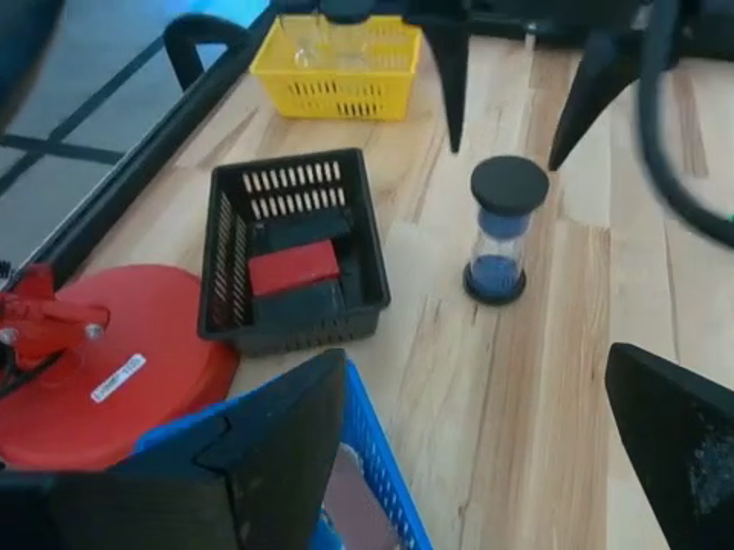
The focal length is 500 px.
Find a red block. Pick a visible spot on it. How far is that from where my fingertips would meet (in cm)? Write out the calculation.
Where the fingertips would meet: at (483, 366), depth ~ 11.0 cm
Red block: at (300, 266), depth ~ 35.7 cm
Ahead = object depth - fingertip depth = 35.7 - 11.0 = 24.7 cm
Right of the fingertips ~ -10.9 cm
Down from the fingertips ~ -2.8 cm
Total distance = sqrt(ahead**2 + right**2 + down**2) = sqrt(24.7**2 + (-10.9)**2 + (-2.8)**2) = 27.1 cm
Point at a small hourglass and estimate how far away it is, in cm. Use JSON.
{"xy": [511, 184], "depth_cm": 29.0}
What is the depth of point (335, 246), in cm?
38.2
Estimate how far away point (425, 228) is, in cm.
40.5
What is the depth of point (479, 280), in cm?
35.4
